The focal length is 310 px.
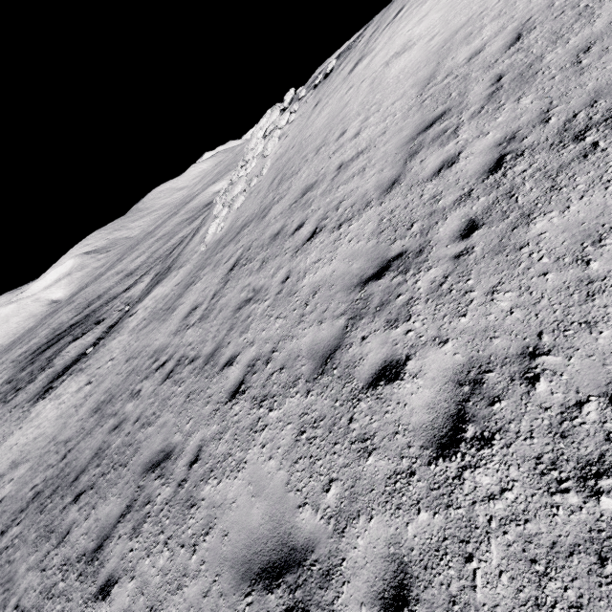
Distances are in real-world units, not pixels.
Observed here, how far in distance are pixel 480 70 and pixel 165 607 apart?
11.1 metres

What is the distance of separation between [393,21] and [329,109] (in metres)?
4.18

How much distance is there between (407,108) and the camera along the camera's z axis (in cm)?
821

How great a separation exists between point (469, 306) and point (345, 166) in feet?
21.7

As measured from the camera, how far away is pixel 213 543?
409cm

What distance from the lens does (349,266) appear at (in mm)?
5848

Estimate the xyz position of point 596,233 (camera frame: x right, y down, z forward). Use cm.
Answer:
(294, -73, 310)

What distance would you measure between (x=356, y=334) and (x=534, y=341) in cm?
222

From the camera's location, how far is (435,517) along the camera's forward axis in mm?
2611

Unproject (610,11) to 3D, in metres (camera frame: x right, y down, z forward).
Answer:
(4.99, -4.82, 5.01)

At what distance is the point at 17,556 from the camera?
27.2 feet

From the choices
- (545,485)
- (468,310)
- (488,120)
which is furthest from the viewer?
(488,120)

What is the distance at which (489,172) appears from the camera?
4738mm

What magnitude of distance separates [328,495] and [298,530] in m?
0.50

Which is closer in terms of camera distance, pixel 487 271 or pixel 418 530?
pixel 418 530

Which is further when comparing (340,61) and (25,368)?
(25,368)

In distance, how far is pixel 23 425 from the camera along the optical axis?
751 inches

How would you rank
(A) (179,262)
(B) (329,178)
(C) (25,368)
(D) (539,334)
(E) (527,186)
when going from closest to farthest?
(D) (539,334) < (E) (527,186) < (B) (329,178) < (A) (179,262) < (C) (25,368)

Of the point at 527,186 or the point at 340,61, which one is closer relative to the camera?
the point at 527,186

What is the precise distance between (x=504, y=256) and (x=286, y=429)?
3.65m

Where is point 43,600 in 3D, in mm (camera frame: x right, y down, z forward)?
(-5264, 5897, 6137)

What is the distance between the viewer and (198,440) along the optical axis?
583 centimetres

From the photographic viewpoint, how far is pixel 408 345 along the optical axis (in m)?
3.85
